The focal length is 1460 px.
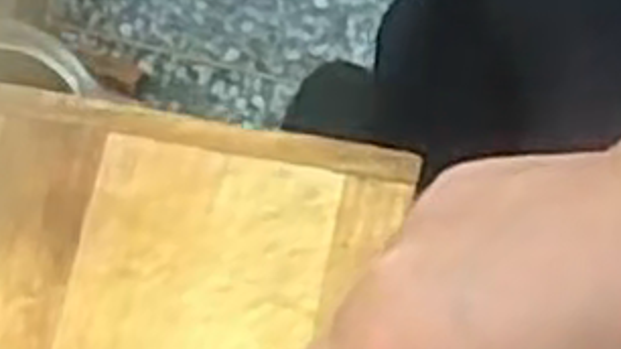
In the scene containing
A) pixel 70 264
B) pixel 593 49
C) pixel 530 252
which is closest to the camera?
pixel 530 252

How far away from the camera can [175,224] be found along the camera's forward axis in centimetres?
52.3

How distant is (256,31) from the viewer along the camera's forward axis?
3.644 feet

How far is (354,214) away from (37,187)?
0.116m

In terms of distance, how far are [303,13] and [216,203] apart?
606 millimetres

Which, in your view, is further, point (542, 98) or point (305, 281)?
point (542, 98)

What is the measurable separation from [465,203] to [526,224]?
0.022m

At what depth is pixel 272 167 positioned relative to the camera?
536 millimetres

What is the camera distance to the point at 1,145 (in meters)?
0.528

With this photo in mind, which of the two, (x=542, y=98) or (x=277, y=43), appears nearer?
(x=542, y=98)

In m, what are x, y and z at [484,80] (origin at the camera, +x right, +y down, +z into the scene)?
(0.079, -0.043, 0.683)

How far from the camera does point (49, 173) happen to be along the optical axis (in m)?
0.528

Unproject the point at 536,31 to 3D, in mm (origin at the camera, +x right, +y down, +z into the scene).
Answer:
(100, -63, 667)

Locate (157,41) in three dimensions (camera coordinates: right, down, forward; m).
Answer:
(-0.115, -0.100, 1.098)

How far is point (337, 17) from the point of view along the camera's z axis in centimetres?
112.0

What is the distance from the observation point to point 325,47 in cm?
111.1

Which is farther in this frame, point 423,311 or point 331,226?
point 331,226

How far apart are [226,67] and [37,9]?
5.96 inches

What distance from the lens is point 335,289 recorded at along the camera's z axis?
20.48 inches

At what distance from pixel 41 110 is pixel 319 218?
0.109 m

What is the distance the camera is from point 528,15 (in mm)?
665

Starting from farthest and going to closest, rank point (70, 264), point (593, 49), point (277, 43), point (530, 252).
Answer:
point (277, 43) > point (593, 49) > point (70, 264) > point (530, 252)

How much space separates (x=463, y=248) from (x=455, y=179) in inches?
1.35
